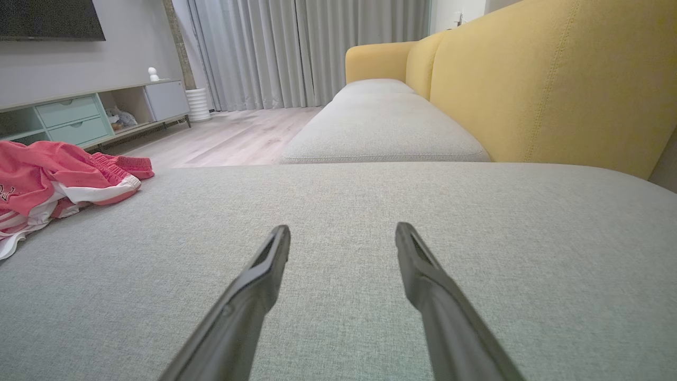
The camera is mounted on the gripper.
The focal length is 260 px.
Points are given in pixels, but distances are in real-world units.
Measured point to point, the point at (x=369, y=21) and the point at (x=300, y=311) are 386.5 cm apart.
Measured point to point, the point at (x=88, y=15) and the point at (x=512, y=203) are 322.5 cm apart.
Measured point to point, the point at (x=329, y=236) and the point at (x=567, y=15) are 61.1 cm apart.
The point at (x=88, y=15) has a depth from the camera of 198.3 cm.
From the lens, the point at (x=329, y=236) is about 27.1 cm away.
